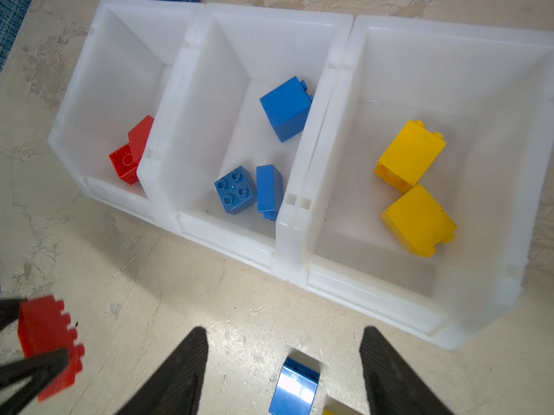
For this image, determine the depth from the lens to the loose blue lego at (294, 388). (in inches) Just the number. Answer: 7.9
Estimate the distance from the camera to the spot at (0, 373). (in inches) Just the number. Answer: 5.6
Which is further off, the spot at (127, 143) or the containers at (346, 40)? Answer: spot at (127, 143)
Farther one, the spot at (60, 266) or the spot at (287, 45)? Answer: spot at (60, 266)
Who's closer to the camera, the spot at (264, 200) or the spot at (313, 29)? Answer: spot at (313, 29)
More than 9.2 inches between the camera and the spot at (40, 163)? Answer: yes
